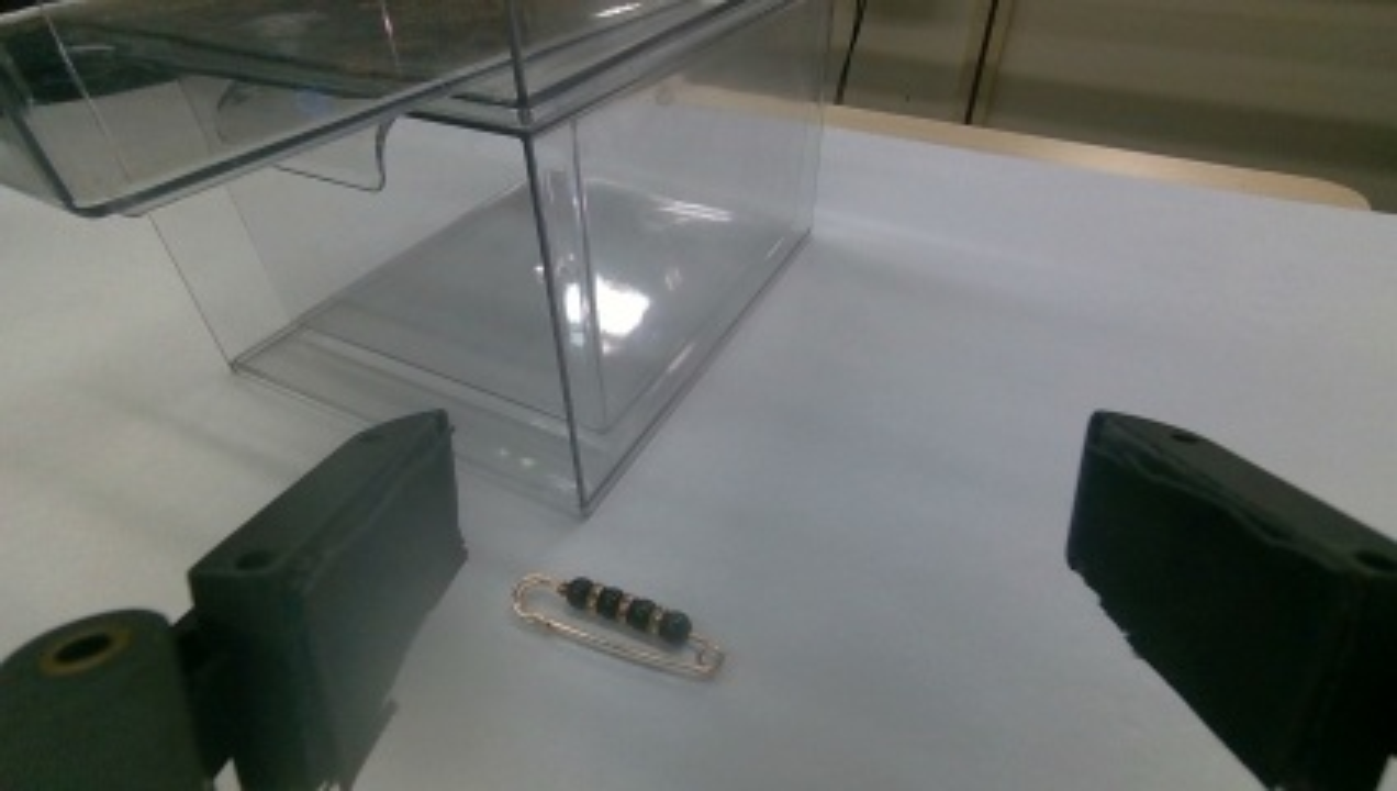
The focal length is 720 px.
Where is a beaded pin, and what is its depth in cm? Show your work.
Location: (594, 598)
Opposite edges: (514, 587), (724, 657)
Size in the image = √((724 − 514)² + (657 − 587)²) = 221 px
True size ≈ 5.6 cm
Depth = focal length × true size ÷ size in the image = 720 × 5.6 ÷ 221 = 18.2 cm
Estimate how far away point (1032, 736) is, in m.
0.153
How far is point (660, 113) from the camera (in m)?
0.175
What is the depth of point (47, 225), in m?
0.349
